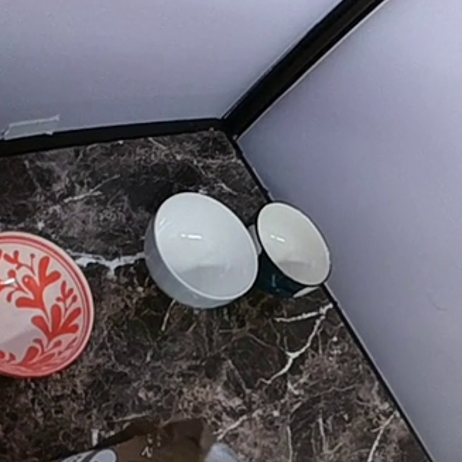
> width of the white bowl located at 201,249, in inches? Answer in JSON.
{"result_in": 4.4}
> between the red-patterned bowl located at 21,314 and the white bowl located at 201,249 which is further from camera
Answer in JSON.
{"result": "white bowl"}
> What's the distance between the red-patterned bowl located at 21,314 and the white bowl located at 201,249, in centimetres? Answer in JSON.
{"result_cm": 20.0}
